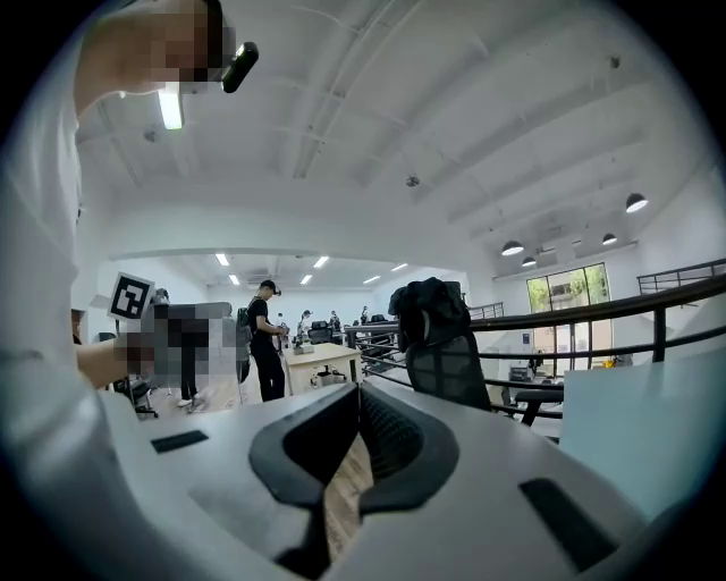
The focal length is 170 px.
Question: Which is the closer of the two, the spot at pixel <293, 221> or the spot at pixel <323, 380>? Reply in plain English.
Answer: Closer: the spot at pixel <293, 221>

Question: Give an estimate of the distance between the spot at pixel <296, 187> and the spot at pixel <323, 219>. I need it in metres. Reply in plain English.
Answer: approx 0.65 m

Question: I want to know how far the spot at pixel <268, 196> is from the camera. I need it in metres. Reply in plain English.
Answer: Roughly 2.02 m.

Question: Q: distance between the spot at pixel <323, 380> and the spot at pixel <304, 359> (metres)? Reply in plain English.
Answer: Close to 1.15 m.

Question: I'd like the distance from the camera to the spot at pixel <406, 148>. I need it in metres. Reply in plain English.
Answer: About 2.19 m from the camera.

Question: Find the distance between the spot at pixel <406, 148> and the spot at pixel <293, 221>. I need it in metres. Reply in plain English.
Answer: Around 2.12 m, point to point.

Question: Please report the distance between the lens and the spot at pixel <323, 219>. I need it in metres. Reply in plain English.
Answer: Its depth is about 2.48 m.

